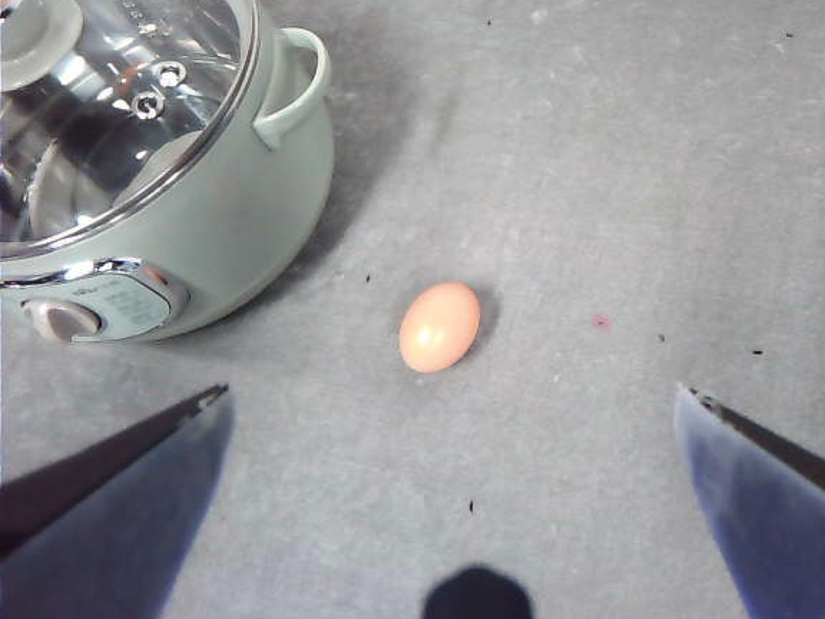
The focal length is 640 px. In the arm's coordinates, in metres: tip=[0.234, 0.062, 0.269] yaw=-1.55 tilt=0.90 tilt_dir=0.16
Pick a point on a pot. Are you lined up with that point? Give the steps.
Pot: at (172, 222)
Where the gripper would land if it went straight down: (545, 570)
Offset right in the image ≈ -0.184 m
Offset up in the image ≈ 0.158 m
Image right, in the arm's axes = (cos(yaw), sin(yaw)) = (cos(-1.55), sin(-1.55)) = (0.021, -1.000)
Image up, in the arm's axes = (-sin(yaw), cos(yaw)) = (1.000, 0.021)
Move = offset right × image right + offset up × image up = -0.184 × (0.021, -1.000) + 0.158 × (1.000, 0.021) = (0.154, 0.187) m
Target = tip + move = (0.234, 0.062) + (0.154, 0.187) = (0.388, 0.249) m
Distance to move = √(0.154² + 0.187²) = 0.242 m
Lined up (within 0.02 m)? 0.242 ≥ 0.02, so no
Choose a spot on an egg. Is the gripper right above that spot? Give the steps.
Egg: at (438, 325)
Where the gripper would land if it went straight down: (545, 570)
Offset right in the image ≈ -0.054 m
Offset up in the image ≈ 0.125 m
Image right, in the arm's axes = (cos(yaw), sin(yaw)) = (cos(-1.55), sin(-1.55)) = (0.021, -1.000)
Image up, in the arm's axes = (-sin(yaw), cos(yaw)) = (1.000, 0.021)
Move = offset right × image right + offset up × image up = -0.054 × (0.021, -1.000) + 0.125 × (1.000, 0.021) = (0.124, 0.057) m
Target = tip + move = (0.234, 0.062) + (0.124, 0.057) = (0.358, 0.119) m
Distance to move = √(0.124² + 0.057²) = 0.136 m
Lined up (within 0.02 m)? 0.136 ≥ 0.02, so no
